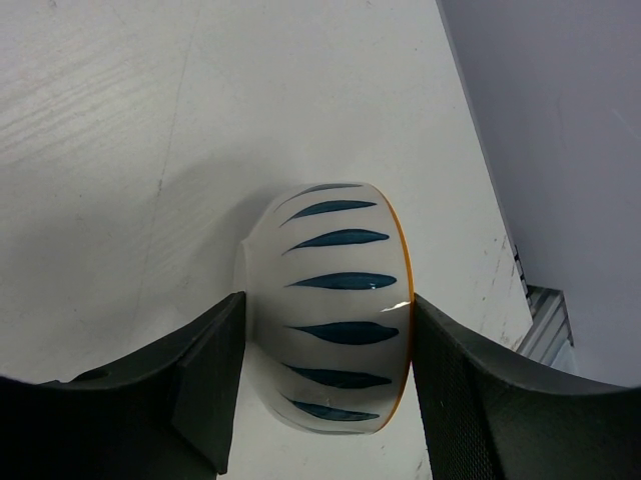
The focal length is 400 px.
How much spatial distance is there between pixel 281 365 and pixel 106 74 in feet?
0.459

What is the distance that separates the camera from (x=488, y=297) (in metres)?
0.374

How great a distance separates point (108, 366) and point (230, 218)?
0.436 feet

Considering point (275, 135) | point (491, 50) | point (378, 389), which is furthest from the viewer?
point (491, 50)

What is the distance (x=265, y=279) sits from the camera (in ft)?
0.442

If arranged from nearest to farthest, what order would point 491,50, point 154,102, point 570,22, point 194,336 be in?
1. point 194,336
2. point 154,102
3. point 570,22
4. point 491,50

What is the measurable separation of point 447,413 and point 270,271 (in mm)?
70

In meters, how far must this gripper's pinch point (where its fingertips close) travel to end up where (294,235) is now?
0.027

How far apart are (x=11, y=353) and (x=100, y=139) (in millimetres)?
94

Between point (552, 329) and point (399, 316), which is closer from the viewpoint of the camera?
point (399, 316)

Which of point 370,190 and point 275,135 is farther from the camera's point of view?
point 275,135

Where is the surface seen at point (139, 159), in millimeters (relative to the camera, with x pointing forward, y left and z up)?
(175, 84, 39)

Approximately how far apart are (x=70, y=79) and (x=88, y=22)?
2.5 cm

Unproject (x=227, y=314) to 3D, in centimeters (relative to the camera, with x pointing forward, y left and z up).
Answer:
(12.0, 3.1, -2.1)

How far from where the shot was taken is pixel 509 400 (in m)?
0.063

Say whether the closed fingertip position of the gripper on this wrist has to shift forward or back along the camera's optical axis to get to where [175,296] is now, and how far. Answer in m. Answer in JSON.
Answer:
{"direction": "forward", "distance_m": 0.044}

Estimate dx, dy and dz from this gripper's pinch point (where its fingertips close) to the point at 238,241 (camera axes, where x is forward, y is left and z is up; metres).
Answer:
(0.061, 0.046, 0.020)

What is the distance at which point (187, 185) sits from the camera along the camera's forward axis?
0.623 feet

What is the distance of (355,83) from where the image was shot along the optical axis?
24.4 cm

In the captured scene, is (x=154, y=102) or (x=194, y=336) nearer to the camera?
(x=194, y=336)

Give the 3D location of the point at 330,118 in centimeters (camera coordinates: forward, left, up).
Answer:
(23.6, -0.1, 7.7)

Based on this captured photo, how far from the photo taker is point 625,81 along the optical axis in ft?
0.913

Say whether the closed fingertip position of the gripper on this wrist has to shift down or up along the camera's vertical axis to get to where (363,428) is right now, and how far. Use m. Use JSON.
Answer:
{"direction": "down", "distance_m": 0.046}

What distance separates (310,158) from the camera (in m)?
0.231

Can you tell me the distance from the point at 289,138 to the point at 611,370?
508 mm

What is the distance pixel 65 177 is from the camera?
159 mm

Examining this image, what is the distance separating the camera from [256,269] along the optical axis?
0.454ft
